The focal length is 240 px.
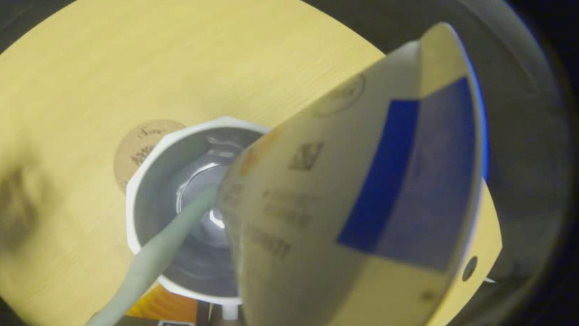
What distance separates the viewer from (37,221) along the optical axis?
130mm

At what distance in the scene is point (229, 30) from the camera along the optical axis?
0.26 m

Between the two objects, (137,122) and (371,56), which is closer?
(137,122)

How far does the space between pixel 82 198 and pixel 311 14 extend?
435 mm

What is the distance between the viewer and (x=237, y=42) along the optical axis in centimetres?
25.3

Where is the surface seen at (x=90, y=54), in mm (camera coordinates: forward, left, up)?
(192, 259, 180)

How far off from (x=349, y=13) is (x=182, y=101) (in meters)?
0.37

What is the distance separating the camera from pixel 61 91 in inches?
6.71

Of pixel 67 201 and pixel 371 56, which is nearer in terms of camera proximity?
pixel 67 201

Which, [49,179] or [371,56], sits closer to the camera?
[49,179]

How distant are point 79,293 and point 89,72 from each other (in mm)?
315

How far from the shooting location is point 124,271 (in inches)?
6.21

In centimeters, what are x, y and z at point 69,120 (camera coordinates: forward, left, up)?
(17.0, 24.7, 6.0)

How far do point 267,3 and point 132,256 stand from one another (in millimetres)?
437

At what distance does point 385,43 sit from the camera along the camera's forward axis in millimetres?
351

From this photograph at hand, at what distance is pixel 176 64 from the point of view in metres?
0.22

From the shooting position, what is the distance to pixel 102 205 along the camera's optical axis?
167 millimetres

